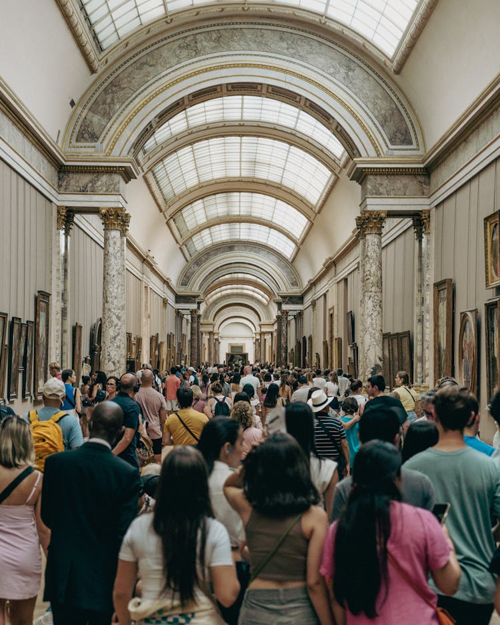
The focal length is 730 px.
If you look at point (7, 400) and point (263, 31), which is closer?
point (7, 400)

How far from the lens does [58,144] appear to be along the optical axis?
716 inches

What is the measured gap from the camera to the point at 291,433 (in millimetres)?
4570

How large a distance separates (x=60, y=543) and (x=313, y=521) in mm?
1607

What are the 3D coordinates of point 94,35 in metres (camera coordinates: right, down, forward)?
(-3.85, -6.85, 18.02)

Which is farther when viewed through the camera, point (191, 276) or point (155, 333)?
point (191, 276)

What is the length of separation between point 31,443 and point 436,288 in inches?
557

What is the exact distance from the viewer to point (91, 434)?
14.7 feet

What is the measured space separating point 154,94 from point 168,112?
1277 millimetres

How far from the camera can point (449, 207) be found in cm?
1686

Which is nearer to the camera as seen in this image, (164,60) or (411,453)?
(411,453)

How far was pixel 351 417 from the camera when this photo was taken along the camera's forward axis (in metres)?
9.16

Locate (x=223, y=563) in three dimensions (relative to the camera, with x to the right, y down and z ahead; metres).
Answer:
(-0.12, 1.11, 3.22)

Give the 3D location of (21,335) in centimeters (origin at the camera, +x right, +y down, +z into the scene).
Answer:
(-473, 47, 1506)

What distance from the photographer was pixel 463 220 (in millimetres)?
15664

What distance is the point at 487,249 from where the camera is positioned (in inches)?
524

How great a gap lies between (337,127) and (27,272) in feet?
30.5

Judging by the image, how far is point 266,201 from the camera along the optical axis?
4028 cm

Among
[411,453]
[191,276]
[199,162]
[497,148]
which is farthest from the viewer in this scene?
[191,276]

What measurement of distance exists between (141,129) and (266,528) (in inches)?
669

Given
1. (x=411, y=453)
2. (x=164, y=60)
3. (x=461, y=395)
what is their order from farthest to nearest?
(x=164, y=60) > (x=411, y=453) > (x=461, y=395)

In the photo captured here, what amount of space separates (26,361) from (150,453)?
606cm

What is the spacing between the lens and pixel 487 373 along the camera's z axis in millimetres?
13484
